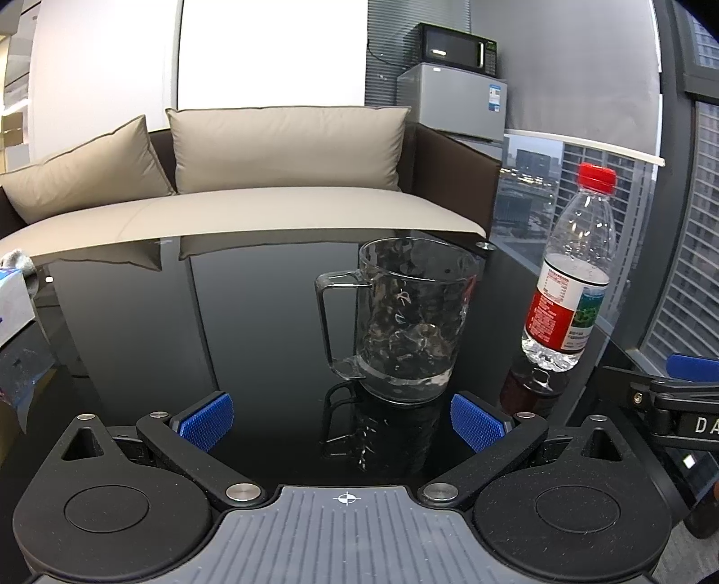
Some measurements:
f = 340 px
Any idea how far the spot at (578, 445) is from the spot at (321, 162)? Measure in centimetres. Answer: Roughly 133.2 cm.
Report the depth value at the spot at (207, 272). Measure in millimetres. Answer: Looks like 435 mm.
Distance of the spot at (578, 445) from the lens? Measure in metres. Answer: Maybe 0.071 m.
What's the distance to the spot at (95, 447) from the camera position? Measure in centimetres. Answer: It's roughly 7.3 cm from the lens.
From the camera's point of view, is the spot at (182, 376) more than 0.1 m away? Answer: yes
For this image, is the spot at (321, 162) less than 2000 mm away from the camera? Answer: yes
